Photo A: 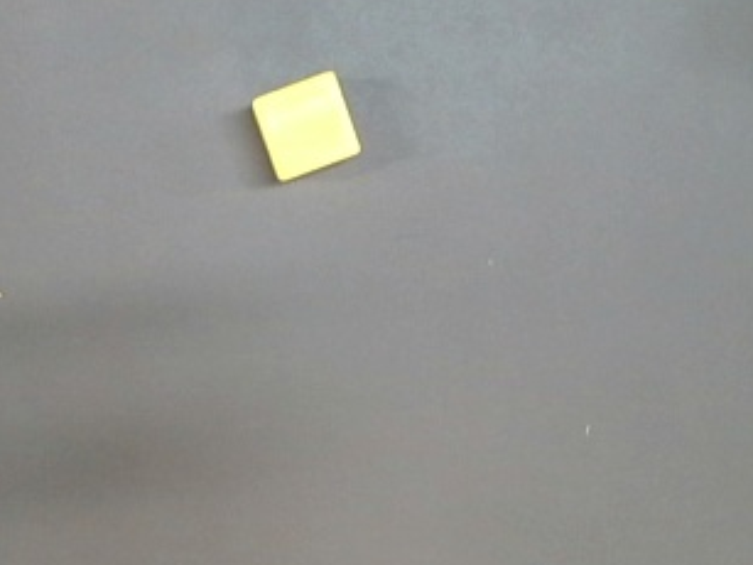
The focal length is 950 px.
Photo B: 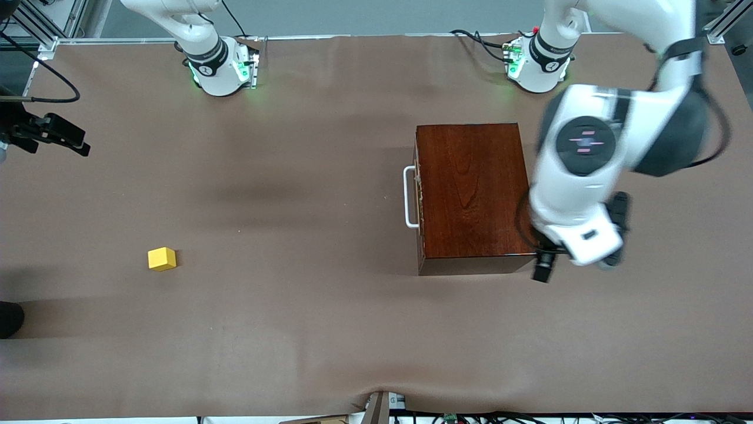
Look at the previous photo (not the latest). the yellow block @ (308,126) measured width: 5.5 cm
